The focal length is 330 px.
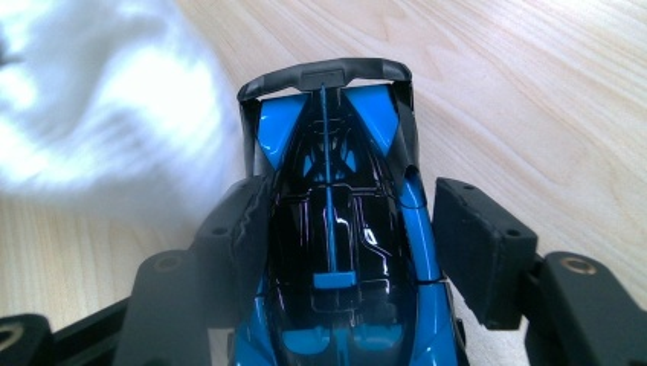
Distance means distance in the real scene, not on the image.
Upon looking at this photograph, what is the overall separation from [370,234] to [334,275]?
0.014 m

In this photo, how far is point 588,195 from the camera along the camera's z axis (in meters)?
0.129

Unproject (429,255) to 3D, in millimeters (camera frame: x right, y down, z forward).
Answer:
(27, 18, 84)

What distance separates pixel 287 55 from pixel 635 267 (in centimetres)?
18.2

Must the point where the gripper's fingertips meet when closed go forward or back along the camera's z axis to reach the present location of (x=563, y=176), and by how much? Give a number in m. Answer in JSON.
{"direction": "forward", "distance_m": 0.022}

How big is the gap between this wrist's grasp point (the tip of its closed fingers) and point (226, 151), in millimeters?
77

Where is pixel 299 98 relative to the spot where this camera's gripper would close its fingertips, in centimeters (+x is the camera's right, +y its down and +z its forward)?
(-1.7, -3.9, 0.7)

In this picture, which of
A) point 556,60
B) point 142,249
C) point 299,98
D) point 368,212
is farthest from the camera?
point 556,60

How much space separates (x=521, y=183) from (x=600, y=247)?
3.4cm

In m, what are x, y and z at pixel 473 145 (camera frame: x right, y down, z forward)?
(0.067, -0.017, 0.147)

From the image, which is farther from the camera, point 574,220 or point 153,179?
point 153,179

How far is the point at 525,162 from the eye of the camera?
5.50 inches

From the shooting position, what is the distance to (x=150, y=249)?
0.140m

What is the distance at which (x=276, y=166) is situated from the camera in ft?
0.331

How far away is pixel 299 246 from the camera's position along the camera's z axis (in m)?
0.085

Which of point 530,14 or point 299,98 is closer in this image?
point 299,98

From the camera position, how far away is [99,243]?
0.472 ft

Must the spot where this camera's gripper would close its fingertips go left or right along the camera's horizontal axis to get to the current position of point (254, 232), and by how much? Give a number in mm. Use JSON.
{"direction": "left", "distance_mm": 25}

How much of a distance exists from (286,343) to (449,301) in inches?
1.58

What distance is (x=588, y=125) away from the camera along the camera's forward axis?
145 mm

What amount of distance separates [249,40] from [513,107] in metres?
0.151

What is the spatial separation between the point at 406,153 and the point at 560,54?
0.435 feet

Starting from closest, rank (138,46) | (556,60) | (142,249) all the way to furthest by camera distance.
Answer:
(142,249) → (556,60) → (138,46)

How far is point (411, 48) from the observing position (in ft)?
0.598

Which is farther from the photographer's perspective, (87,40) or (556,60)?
(87,40)

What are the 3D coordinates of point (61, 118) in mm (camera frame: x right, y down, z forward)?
(-147, -37, 186)

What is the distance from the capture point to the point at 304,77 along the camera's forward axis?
12.0 centimetres
